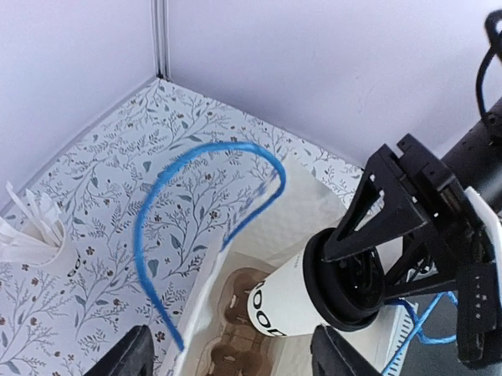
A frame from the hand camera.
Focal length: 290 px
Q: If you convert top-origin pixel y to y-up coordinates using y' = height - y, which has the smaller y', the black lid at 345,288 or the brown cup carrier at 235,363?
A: the brown cup carrier
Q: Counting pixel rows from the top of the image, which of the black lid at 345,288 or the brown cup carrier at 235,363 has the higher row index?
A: the brown cup carrier
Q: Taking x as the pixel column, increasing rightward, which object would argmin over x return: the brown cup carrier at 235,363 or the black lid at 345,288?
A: the brown cup carrier
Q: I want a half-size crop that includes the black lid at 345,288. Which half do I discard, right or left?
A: left
